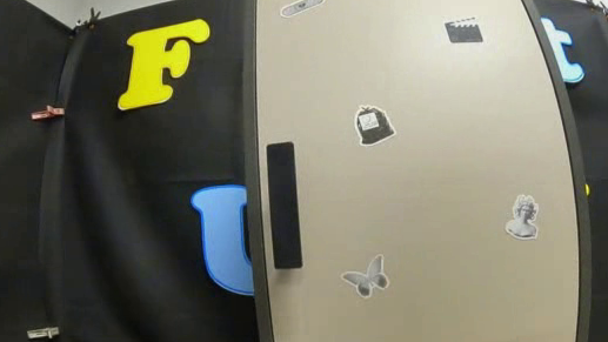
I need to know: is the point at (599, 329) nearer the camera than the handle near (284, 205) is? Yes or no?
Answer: no
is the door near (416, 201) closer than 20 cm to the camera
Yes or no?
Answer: no
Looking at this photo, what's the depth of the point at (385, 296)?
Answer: 0.37 m
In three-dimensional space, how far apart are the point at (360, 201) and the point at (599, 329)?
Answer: 0.94 m
